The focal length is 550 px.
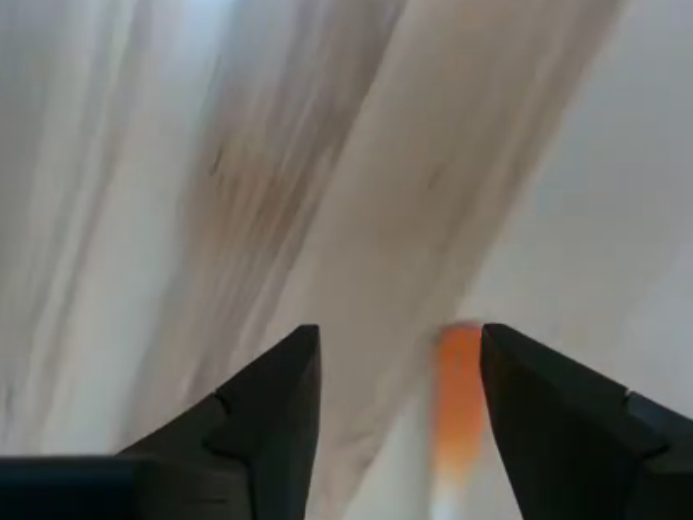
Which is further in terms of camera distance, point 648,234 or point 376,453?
point 376,453

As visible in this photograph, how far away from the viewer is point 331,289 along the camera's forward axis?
0.476 ft

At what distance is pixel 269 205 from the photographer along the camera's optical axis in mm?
137

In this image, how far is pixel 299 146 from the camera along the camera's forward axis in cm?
13.2

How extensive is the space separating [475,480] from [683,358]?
0.232 ft

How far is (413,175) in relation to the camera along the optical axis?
0.134 m

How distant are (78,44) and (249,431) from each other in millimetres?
104

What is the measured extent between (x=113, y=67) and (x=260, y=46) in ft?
0.114

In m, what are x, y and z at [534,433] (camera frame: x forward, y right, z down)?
(0.082, 0.028, 0.026)

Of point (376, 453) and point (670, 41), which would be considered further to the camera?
point (376, 453)

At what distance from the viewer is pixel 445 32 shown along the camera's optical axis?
0.122m

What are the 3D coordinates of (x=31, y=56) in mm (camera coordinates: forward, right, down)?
(124, -73, -47)

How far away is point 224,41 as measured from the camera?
12.3 cm

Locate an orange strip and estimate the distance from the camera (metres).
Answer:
(460, 391), 0.156 metres

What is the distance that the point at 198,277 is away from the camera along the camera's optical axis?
0.473 feet

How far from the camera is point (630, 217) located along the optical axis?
0.138m

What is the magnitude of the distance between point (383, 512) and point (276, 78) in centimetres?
13.4
